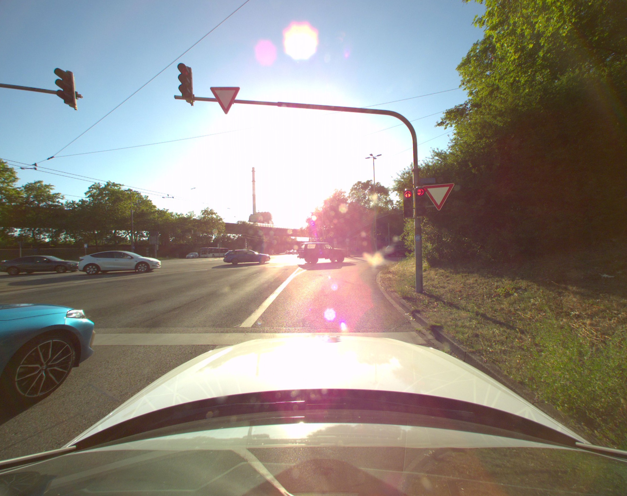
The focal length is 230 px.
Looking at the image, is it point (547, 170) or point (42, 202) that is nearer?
point (547, 170)

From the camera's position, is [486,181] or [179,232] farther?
[179,232]

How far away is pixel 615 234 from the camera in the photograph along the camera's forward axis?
5.80 m

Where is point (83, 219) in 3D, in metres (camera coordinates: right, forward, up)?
(-53.16, 53.13, 6.11)

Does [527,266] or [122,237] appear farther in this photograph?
[122,237]

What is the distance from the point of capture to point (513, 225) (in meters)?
6.81

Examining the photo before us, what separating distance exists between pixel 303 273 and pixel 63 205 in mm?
78348

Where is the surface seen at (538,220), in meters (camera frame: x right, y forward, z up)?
(5.96, 6.34, 0.71)

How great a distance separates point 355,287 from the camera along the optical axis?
8770 mm

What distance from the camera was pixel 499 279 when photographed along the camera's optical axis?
20.7ft

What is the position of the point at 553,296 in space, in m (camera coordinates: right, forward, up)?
(4.63, 4.62, -0.96)

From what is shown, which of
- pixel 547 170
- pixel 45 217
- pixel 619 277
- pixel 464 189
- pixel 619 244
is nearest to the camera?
pixel 619 277

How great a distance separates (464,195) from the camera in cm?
860

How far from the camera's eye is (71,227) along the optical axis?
5261cm

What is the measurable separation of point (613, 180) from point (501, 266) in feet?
10.4

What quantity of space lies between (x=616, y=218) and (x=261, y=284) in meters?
10.7

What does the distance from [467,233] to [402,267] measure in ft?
17.2

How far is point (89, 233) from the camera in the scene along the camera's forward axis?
54524 millimetres

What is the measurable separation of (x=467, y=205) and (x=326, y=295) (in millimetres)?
5732

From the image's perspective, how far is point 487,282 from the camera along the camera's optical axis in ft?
21.1

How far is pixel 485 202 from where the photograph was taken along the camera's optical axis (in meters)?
7.79

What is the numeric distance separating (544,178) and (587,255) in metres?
2.33

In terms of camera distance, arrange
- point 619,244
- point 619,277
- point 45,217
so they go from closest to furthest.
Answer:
point 619,277 → point 619,244 → point 45,217
